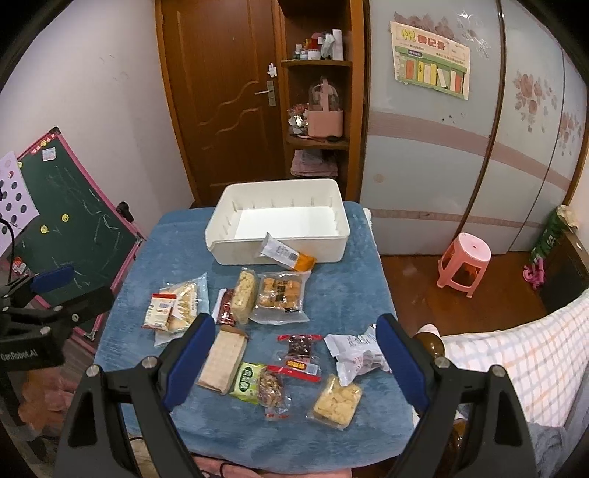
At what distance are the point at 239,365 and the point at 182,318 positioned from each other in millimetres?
142

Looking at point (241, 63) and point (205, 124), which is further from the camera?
point (205, 124)

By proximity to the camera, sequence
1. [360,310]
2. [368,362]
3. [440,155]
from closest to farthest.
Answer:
[368,362], [360,310], [440,155]

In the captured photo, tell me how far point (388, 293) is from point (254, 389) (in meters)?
0.322

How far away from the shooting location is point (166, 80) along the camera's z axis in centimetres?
109.5

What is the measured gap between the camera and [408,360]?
76 mm

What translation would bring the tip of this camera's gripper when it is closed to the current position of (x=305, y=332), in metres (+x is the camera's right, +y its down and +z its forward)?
(0.018, 0.109, 0.266)

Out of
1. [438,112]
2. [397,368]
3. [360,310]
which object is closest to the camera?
[397,368]

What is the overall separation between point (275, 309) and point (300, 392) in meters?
0.154

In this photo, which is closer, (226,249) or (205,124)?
(226,249)

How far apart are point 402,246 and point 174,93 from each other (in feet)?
6.557

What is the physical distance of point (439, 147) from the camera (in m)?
0.857

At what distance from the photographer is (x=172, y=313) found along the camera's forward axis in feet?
1.291

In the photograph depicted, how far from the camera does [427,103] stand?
70.9 cm

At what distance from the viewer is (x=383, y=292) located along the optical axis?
1.457 ft

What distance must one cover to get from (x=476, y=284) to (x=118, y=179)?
7.287ft

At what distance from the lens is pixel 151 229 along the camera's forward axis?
130.2cm

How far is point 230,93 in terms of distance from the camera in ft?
4.108

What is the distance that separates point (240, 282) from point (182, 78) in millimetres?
1679

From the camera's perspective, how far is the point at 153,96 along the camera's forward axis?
1.058 meters

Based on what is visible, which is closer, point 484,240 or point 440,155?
point 440,155

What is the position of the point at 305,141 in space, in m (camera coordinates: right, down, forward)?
(0.054, -0.566, 1.033)

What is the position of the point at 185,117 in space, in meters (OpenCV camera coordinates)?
(-0.845, -1.049, 1.360)

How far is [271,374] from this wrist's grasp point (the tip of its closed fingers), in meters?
0.252

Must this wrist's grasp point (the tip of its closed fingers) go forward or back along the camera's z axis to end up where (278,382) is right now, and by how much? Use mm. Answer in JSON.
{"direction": "forward", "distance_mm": 189}

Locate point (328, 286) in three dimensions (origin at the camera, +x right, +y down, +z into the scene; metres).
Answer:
(0.070, 0.070, 0.464)

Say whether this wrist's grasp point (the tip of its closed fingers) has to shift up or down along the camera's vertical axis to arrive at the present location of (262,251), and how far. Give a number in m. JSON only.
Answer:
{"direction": "up", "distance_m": 0.040}
